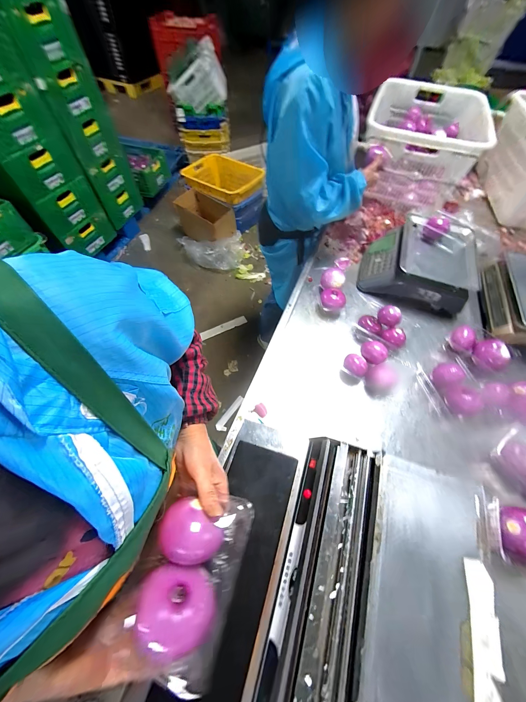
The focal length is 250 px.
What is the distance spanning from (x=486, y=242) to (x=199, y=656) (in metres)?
1.376

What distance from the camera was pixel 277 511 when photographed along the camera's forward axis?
1.503 feet

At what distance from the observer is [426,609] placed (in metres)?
0.345

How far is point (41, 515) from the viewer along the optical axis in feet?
0.562

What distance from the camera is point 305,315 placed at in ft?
2.661

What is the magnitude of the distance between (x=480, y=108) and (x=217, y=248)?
143.1 centimetres

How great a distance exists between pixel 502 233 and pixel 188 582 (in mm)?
1560

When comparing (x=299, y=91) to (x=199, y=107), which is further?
(x=199, y=107)

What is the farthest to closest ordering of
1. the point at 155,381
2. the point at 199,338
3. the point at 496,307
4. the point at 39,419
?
the point at 496,307 → the point at 199,338 → the point at 155,381 → the point at 39,419

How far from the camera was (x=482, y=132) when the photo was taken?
3.649 ft

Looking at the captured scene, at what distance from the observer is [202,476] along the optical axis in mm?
337

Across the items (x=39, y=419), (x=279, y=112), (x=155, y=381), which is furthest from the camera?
(x=279, y=112)

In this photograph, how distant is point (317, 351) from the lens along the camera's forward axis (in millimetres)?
769

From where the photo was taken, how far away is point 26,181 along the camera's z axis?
1339 millimetres

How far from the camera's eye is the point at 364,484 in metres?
0.425

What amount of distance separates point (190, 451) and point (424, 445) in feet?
1.906

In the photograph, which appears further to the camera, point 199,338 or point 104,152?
point 104,152

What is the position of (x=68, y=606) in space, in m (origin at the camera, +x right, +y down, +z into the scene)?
(-0.156, 0.204, 0.200)

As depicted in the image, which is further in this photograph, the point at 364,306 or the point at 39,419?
the point at 364,306

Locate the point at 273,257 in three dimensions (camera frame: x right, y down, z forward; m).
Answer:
(0.045, -0.380, 1.014)

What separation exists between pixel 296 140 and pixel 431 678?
1.047 m

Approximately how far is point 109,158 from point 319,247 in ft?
4.982

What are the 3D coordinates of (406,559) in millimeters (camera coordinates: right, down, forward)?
(217, 315, 377)
